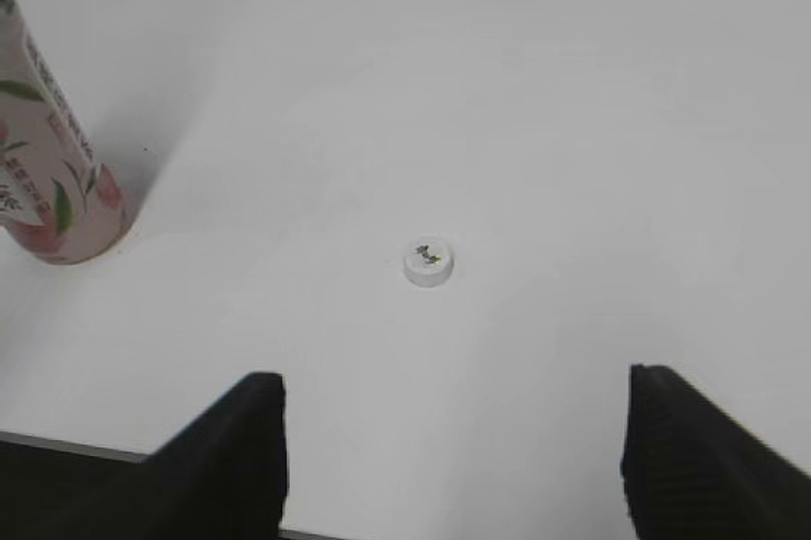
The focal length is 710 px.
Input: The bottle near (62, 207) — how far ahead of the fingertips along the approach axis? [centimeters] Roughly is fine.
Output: Approx. 27 cm.
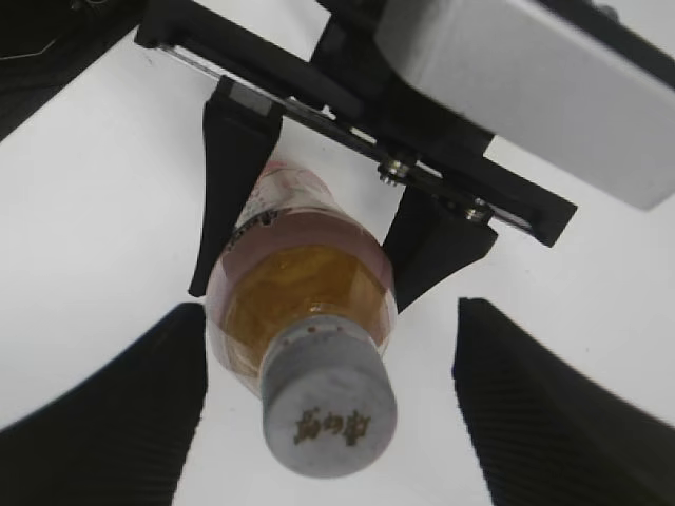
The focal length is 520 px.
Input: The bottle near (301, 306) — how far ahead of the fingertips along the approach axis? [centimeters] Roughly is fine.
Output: Approx. 1 cm.
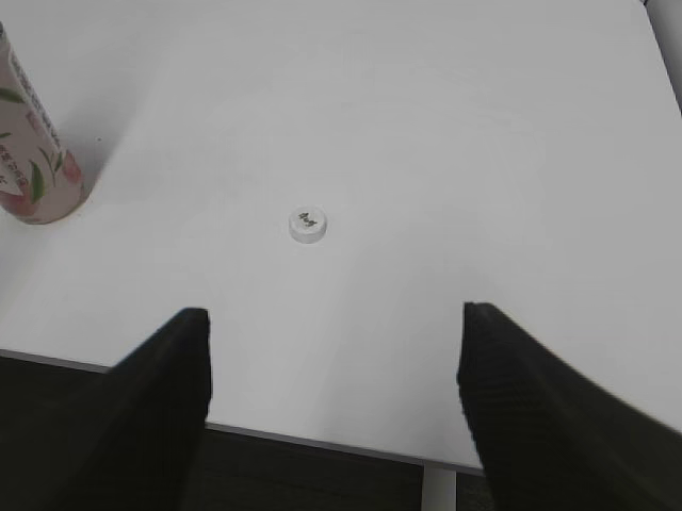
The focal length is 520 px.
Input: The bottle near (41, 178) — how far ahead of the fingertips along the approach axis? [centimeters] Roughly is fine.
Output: Approx. 27 cm.
